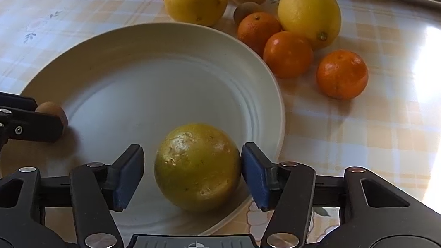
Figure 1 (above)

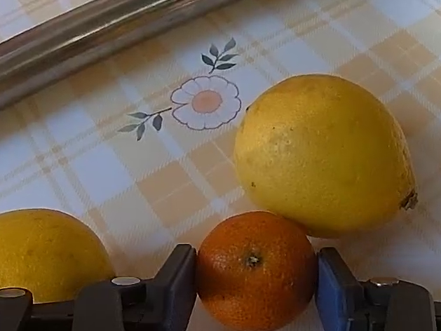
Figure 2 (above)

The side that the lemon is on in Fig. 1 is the right.
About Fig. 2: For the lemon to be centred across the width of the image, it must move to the left.
